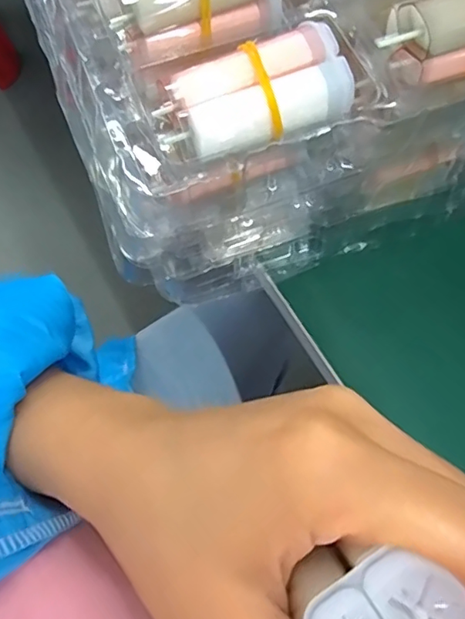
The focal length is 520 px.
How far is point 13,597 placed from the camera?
169 millimetres

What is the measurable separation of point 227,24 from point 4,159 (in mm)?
1062

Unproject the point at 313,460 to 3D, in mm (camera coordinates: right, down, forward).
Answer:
(18, 33, 131)

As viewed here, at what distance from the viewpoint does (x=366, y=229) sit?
323 mm

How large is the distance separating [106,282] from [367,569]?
1.096 meters

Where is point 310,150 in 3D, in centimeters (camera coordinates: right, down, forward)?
(4.0, -8.5, 27.2)

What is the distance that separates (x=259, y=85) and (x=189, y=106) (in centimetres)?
2.6

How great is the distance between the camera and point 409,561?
0.128 meters

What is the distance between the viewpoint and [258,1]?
0.200 meters

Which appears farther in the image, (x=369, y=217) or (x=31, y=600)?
(x=369, y=217)

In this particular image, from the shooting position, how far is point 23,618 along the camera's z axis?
0.557ft

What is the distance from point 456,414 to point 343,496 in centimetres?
56.5

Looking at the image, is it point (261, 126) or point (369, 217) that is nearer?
point (261, 126)

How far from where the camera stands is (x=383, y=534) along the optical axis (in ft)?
0.418

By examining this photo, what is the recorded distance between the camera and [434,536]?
4.98 inches

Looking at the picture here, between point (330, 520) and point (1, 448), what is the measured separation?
0.396ft

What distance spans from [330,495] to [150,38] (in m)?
0.172

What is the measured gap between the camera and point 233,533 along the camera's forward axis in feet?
0.453

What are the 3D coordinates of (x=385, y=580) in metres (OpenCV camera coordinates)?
(0.031, 0.056, 0.128)

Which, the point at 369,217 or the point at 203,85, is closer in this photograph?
the point at 203,85

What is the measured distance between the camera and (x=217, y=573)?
14.0 centimetres
